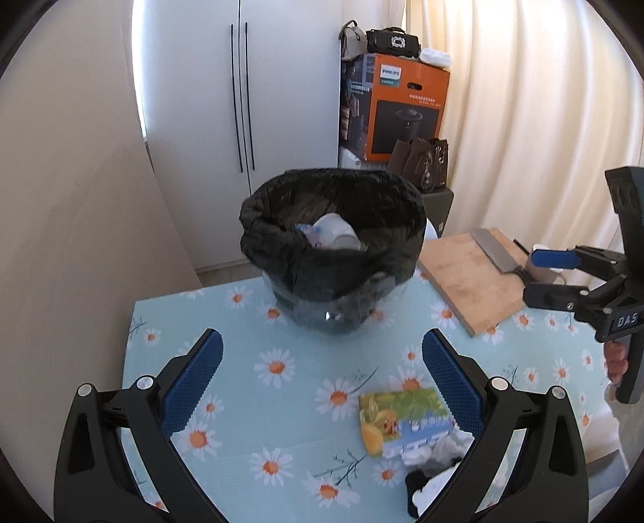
Question: Give me the range from the camera to the colourful tissue packet at [403, 419]. Report lengths in mm. No need to be exact. Just the number.
Answer: 236

Question: The spot at [364, 436] and the white cup at [336, 233]: which one is nearer to the camera?
Answer: spot at [364, 436]

Question: The spot at [412, 432] or the spot at [447, 271], which one's closer?
Answer: spot at [412, 432]

